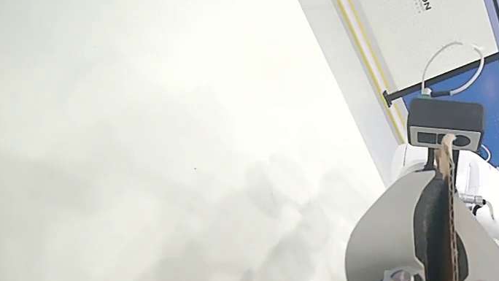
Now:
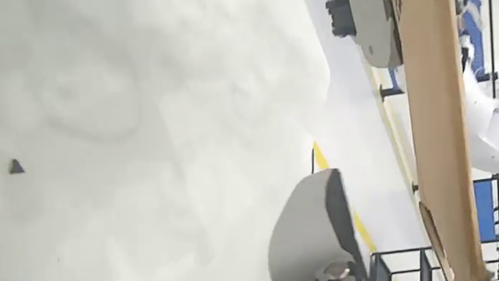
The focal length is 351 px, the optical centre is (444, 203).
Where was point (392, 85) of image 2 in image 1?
hidden
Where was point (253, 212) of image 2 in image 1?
out of view
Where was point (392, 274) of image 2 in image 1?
out of view
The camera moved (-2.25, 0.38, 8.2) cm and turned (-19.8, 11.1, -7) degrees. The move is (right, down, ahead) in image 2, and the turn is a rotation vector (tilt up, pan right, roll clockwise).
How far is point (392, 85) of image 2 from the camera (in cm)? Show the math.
Same point in image 1: hidden, so can't triangulate
Estimated depth ≈ 364.0 cm
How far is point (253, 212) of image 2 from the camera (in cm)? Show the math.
Same point in image 1: out of view, so can't triangulate
Estimated depth ≈ 37.3 cm
